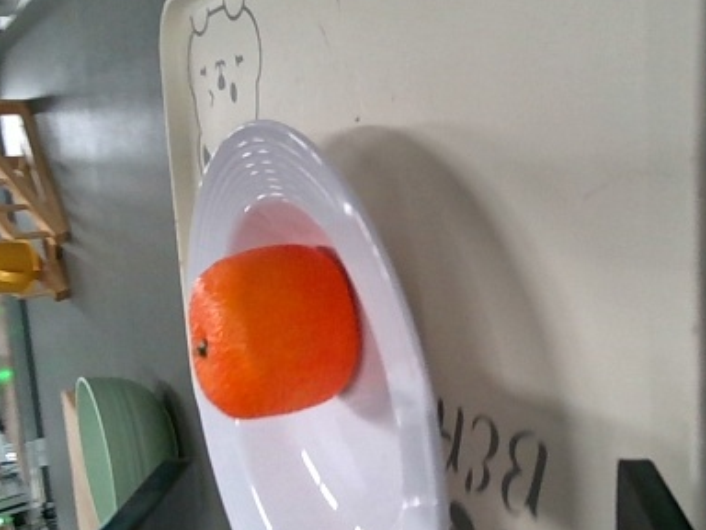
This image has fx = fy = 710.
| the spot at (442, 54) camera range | 22.5 cm. |
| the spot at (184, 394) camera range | 55.8 cm. |
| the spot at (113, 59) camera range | 61.8 cm. |
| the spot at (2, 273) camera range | 96.8 cm. |
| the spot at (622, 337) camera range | 17.6 cm. |
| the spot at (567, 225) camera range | 18.8 cm. |
